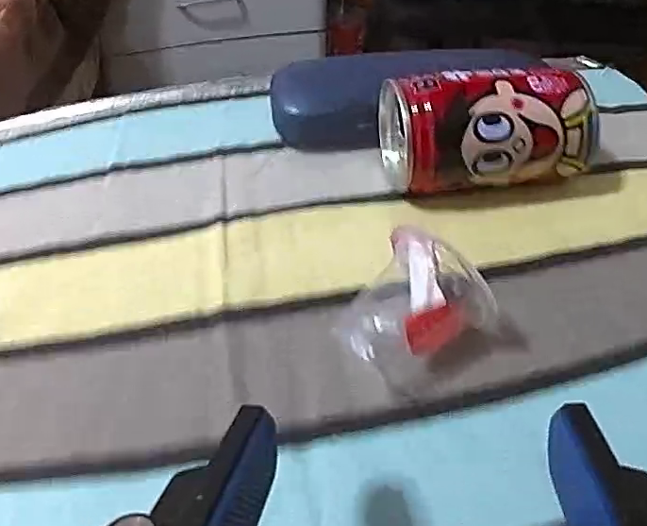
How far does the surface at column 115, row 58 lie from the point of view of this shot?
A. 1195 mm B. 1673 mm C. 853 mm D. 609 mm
C.
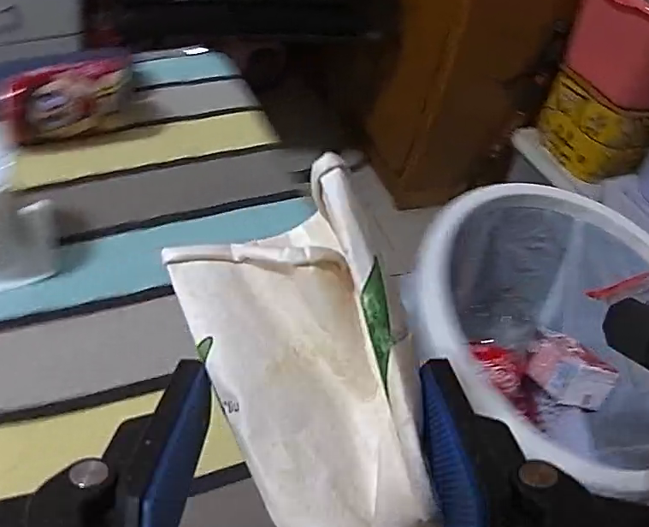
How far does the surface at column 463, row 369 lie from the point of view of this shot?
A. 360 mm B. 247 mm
B.
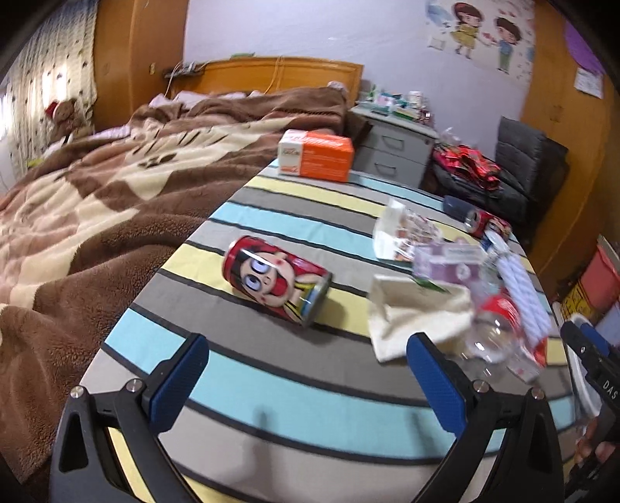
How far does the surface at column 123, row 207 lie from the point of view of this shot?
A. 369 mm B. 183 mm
A.
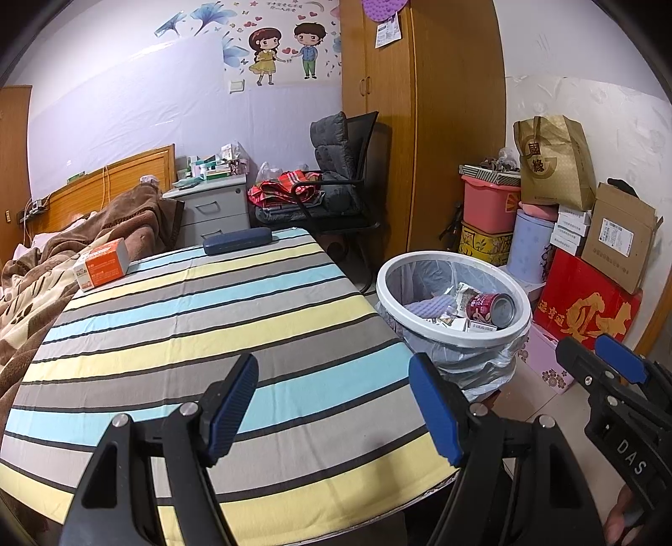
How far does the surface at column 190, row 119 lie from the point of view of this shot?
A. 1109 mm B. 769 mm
A.
